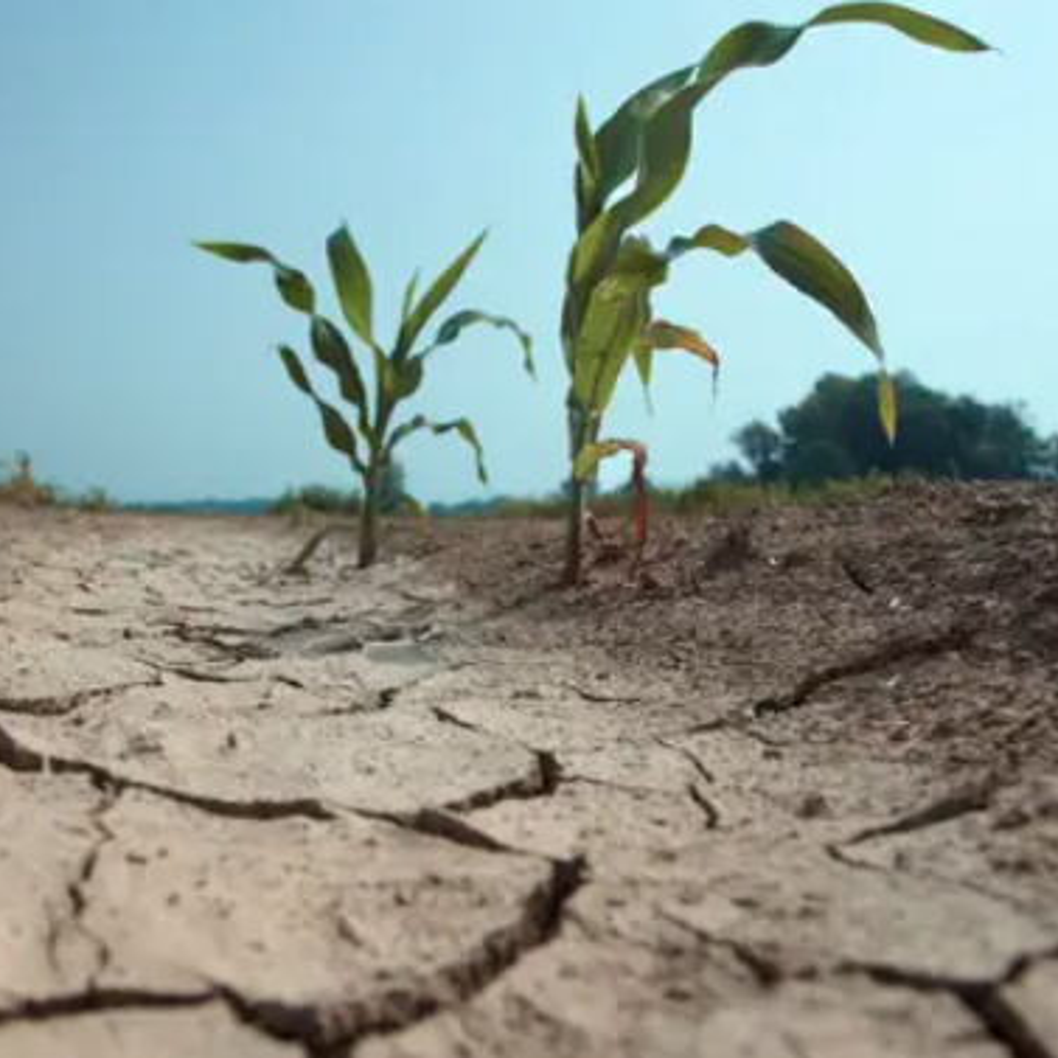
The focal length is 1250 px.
Q: What is the depth value of the corn leaf at pixel <806, 282>?
A: About 73.2 cm.
Q: the depth at the plant stem at pixel <576, 503>?
A: About 91.7 cm.
Q: need distance the corn leaf at pixel <806, 282> to the plant stem at pixel <576, 503>
A: About 24.7 cm.
